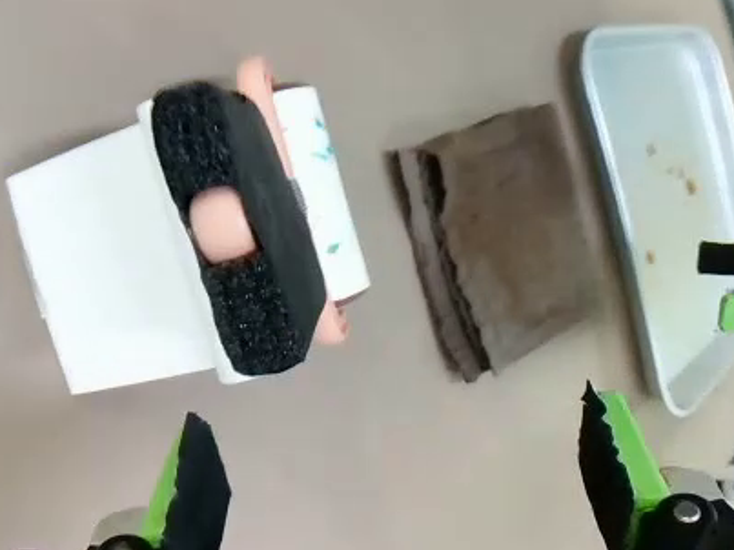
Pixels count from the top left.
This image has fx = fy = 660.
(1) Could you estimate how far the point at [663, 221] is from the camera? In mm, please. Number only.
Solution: 592
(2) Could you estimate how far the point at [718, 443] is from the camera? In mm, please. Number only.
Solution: 657
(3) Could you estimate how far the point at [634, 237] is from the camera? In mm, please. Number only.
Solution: 556
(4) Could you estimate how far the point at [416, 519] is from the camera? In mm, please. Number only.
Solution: 392
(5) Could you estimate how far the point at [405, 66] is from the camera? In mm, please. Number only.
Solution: 406
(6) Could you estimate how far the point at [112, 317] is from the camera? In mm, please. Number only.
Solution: 261
